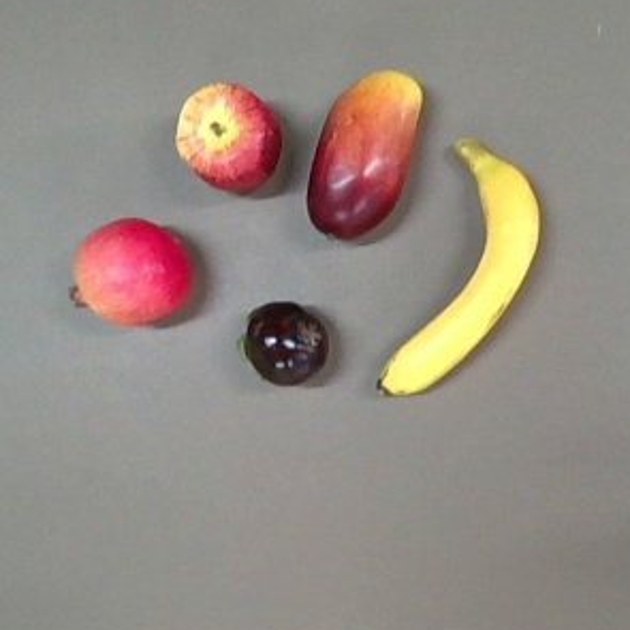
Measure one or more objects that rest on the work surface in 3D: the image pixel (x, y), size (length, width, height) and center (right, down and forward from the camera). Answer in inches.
red apple: [133, 272], [2.9, 2.8, 2.6], [-4.8, -1.1, 24.6] in

